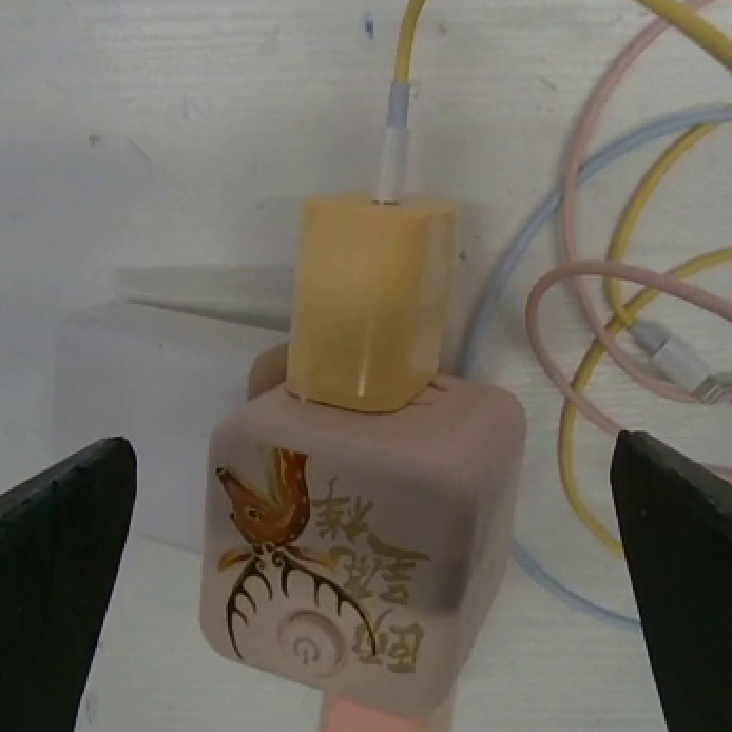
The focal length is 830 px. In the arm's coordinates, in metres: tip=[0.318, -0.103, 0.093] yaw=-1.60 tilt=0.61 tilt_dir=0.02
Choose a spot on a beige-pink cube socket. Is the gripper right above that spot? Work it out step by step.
Beige-pink cube socket: pixel (357, 528)
Where the gripper would land: (381, 412)
Error right in the picture ≈ -0.004 m
Error up in the picture ≈ -0.019 m
Picture right, in the arm's axes = (cos(yaw), sin(yaw)) = (cos(-1.60), sin(-1.60)) = (-0.029, -1.000)
Picture up, in the arm's axes = (-sin(yaw), cos(yaw)) = (1.000, -0.029)
Move = error right × picture right + error up × picture up = -0.004 × (-0.029, -1.000) + (-0.019) × (1.000, -0.029) = (-0.019, 0.005) m
Target = tip + move = (0.318, -0.103) + (-0.019, 0.005) = (0.299, -0.098) m
Length of the move = √((-0.019)² + 0.005²) = 0.01965 m
Lined up (within 0.02 m)? 0.01965 < 0.02, so yes
